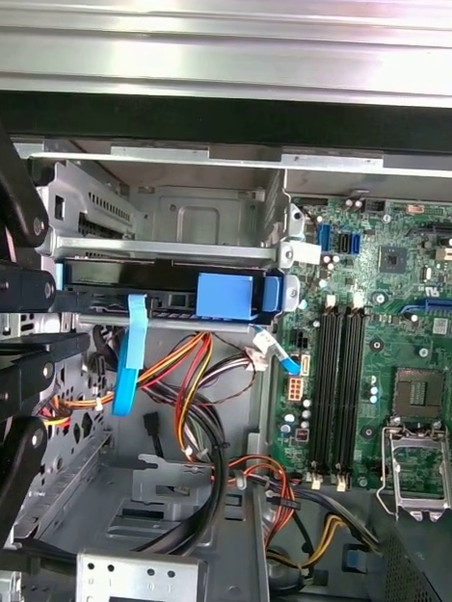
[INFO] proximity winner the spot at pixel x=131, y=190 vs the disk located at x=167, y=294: disk located at x=167, y=294
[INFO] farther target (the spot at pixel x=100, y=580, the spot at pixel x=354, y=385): spot at pixel x=354, y=385
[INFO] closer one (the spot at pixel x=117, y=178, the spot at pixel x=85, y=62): spot at pixel x=117, y=178
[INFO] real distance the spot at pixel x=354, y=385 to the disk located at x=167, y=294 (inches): 8.0
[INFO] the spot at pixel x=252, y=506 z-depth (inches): 11.5
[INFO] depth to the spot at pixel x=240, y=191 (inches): 13.0
